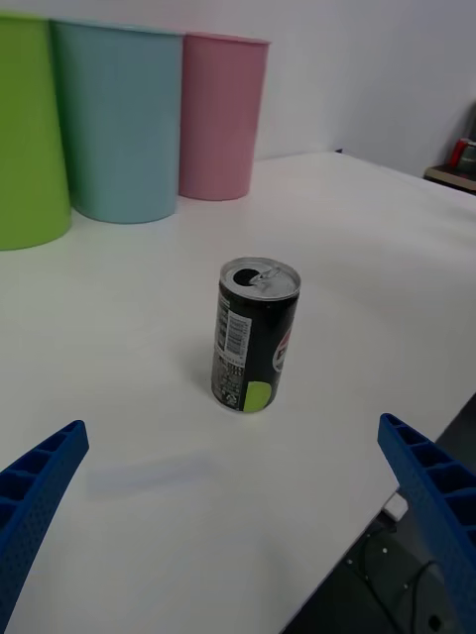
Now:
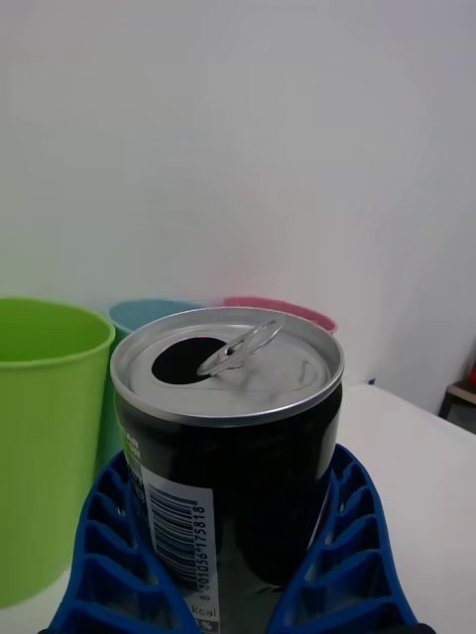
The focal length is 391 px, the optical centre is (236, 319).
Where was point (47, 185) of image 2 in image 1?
out of view
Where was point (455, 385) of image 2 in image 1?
[435, 169]
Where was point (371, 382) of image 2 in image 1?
[339, 151]
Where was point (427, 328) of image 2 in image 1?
[401, 94]
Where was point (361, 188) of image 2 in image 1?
out of view
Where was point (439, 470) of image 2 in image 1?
[379, 196]
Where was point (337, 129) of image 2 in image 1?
out of view
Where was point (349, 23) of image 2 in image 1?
out of view
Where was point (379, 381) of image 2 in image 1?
[347, 150]
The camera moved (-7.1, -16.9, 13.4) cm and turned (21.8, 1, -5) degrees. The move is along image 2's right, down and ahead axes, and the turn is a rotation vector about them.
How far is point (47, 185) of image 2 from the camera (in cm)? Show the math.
Match in image 1: out of view, so can't triangulate
Depth by eye ≈ 38.3 cm
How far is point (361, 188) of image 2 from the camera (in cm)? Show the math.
Match in image 1: out of view, so can't triangulate
Depth by eye ≈ 70.2 cm
